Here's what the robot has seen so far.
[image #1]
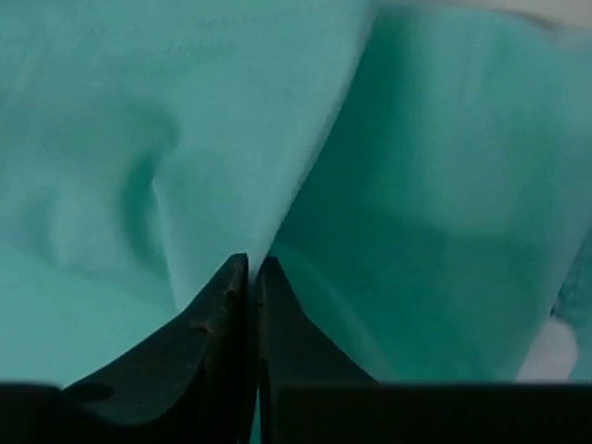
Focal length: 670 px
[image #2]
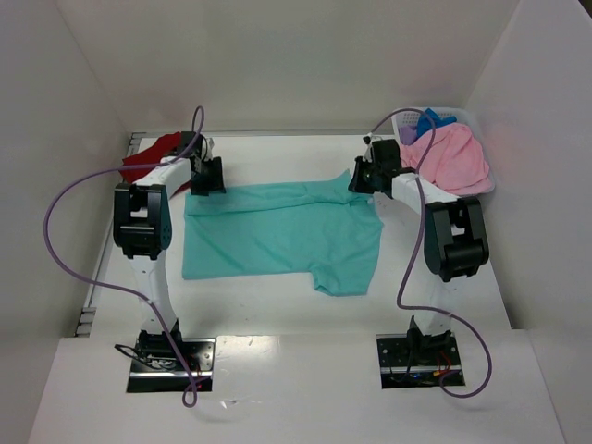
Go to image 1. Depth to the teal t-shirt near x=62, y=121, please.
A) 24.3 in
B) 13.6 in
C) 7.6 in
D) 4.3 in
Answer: C)
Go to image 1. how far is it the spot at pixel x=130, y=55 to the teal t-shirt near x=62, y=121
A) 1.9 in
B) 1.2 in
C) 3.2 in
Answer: B)
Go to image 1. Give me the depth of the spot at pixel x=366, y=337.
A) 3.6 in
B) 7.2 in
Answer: B)
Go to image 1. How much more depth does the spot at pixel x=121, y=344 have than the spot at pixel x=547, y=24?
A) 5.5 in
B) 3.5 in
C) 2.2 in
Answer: C)
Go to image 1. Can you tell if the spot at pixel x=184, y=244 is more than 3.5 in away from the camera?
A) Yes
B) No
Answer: A)
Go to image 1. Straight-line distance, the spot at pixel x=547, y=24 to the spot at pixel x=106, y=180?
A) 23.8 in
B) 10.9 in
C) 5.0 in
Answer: C)
